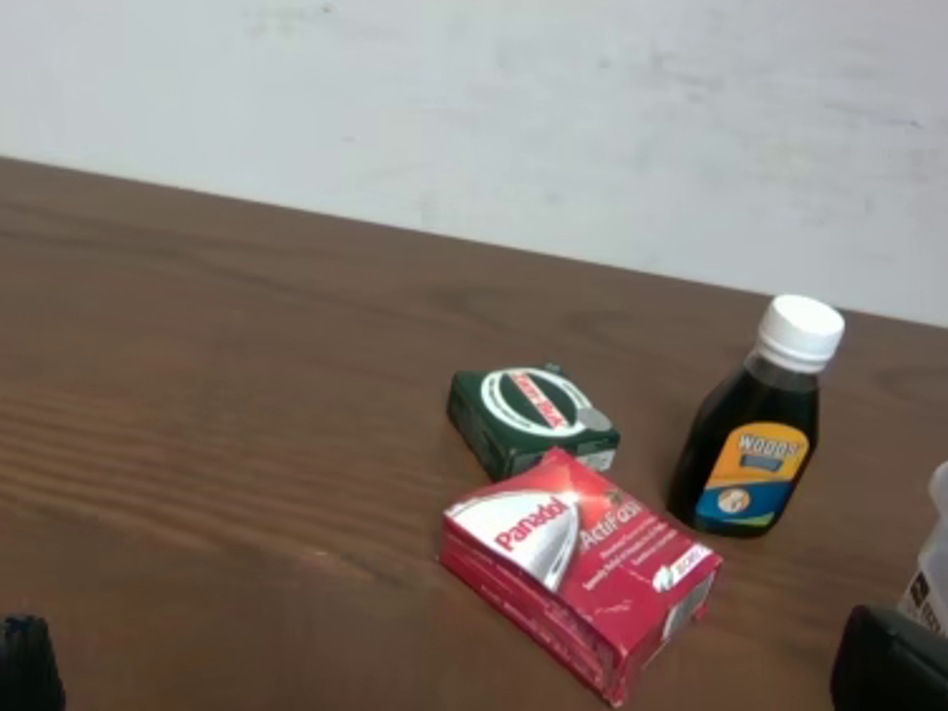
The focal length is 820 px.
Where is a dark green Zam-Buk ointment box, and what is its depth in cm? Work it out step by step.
Location: (525, 414)
Edge pixels: (458, 427), (607, 418)
Size in the image = sqrt((607 - 458)^2 + (427 - 418)^2) = 149 px
Actual size ≈ 7.2 cm
Distance from the camera = focal length * actual size / size in the image = 820 * 7.2 / 149 = 39.6 cm
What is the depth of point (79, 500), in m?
0.336
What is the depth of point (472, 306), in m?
0.532
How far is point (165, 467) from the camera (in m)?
0.359
